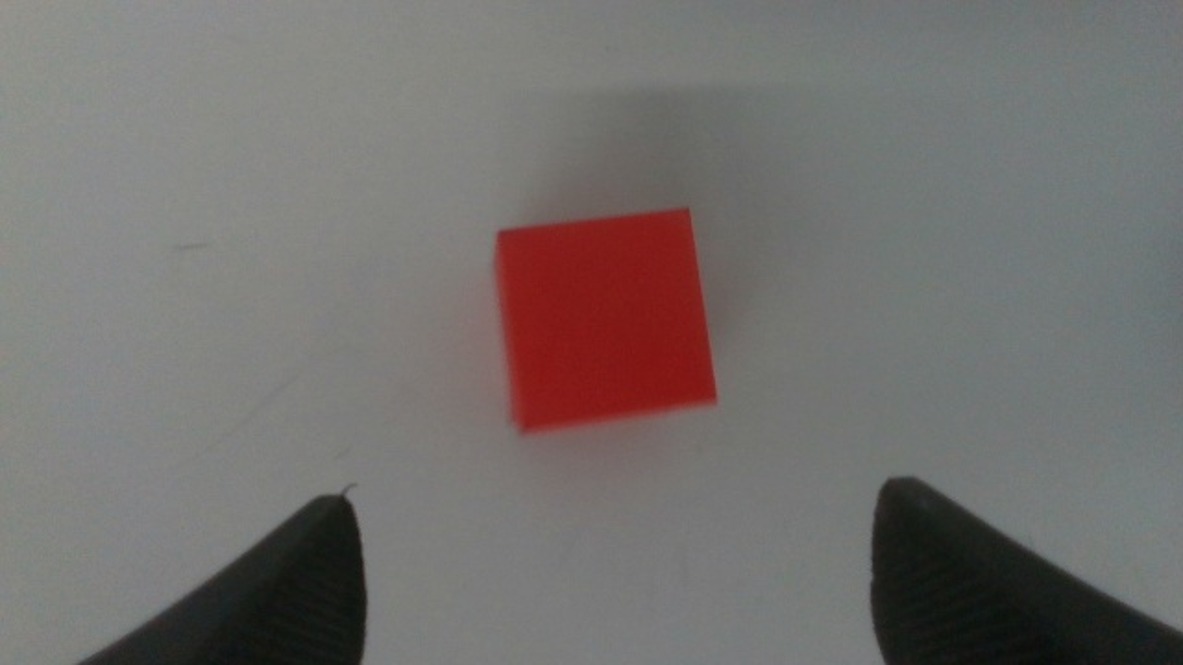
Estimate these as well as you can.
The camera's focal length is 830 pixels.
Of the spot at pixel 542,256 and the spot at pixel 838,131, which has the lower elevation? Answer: spot at pixel 838,131
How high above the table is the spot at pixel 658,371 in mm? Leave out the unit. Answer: 51
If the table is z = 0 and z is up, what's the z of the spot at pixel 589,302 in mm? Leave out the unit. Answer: 50
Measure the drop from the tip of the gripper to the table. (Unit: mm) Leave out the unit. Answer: 137
